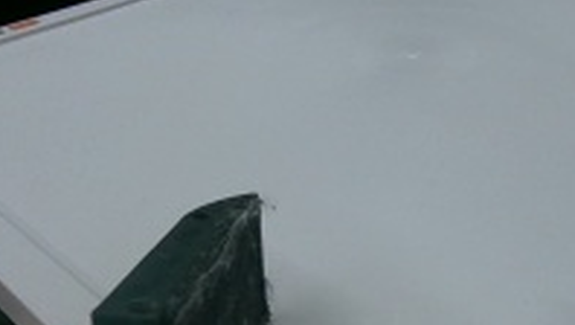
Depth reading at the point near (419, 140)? It's roughly 170 millimeters from the lens.
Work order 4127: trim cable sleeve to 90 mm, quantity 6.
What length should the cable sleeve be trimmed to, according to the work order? The cable sleeve should be trimmed to 90 mm.
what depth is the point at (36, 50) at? I'd estimate 232 millimeters.
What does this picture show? It shows a dark green, wedge-like object in front of a mostly bare, pale grey surface.
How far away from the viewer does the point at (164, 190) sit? It's 157 millimeters away.
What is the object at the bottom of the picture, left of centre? It is a dark green, angular piece with a frayed or scuffed edge, possibly a gripper finger.
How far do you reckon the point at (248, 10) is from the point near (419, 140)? About 110 millimeters apart.
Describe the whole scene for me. A plain, pale grey surface fills most of the view, with a faint glint near the top right. A dark green, angular object with a worn, scuffed edge rises from the bottom of the picture. The top left corner is dark, with a light strip and a small orange mark beside it.
